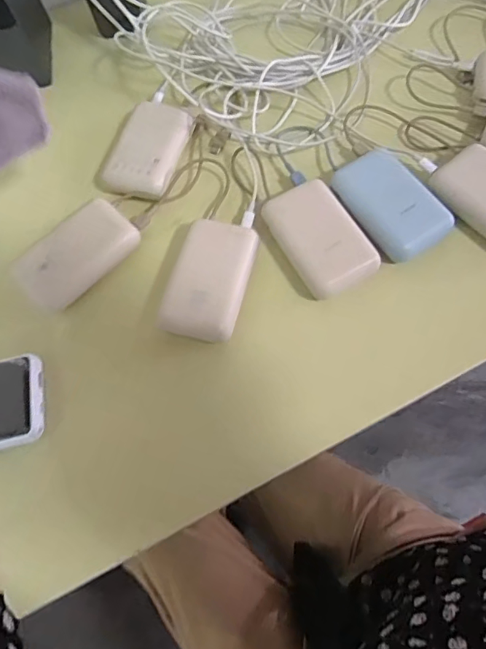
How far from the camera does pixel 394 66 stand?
485mm

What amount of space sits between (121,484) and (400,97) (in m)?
0.443

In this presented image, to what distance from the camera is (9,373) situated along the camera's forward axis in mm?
396

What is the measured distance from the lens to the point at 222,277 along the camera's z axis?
1.275 ft

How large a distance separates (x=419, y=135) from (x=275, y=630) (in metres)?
0.509

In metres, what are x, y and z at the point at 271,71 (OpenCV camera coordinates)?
(0.030, -0.260, 0.479)

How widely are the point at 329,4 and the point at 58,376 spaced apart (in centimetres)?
49.7

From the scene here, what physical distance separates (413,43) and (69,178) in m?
0.389

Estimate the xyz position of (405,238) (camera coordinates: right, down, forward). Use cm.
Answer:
(13.5, -7.2, 39.4)

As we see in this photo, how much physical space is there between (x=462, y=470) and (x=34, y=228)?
0.981 meters

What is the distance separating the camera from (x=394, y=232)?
397 millimetres

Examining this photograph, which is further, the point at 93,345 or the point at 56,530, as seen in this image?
the point at 93,345

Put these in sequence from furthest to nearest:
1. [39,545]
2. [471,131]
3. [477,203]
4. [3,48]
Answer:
1. [3,48]
2. [471,131]
3. [477,203]
4. [39,545]

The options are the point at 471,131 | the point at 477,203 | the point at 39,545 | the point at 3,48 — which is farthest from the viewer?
the point at 3,48

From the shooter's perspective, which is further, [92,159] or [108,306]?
[92,159]

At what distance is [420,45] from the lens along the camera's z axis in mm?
486

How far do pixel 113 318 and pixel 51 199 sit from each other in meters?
0.156

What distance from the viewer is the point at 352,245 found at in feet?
1.286

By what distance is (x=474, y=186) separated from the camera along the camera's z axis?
397 mm

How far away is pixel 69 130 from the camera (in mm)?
504

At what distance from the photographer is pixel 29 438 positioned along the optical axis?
1.243 feet

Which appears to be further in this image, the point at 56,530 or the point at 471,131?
the point at 471,131

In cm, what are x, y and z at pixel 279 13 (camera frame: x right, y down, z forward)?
(4.2, -35.3, 52.3)
